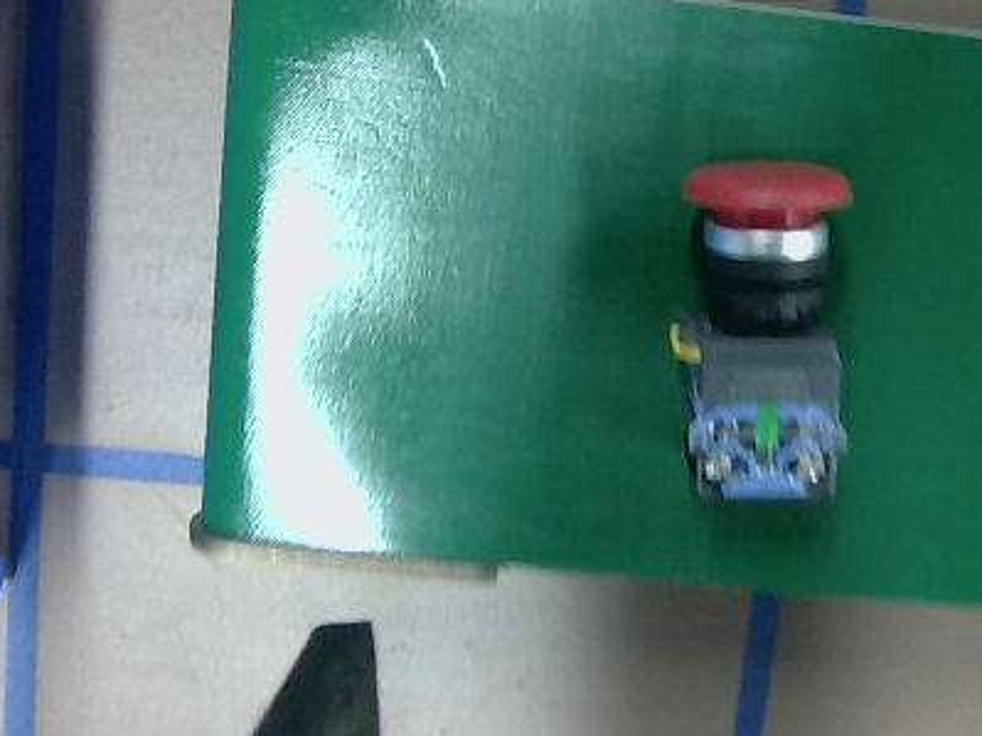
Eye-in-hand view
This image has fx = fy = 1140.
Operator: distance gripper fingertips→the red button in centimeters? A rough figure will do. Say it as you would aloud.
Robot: fourteen centimetres
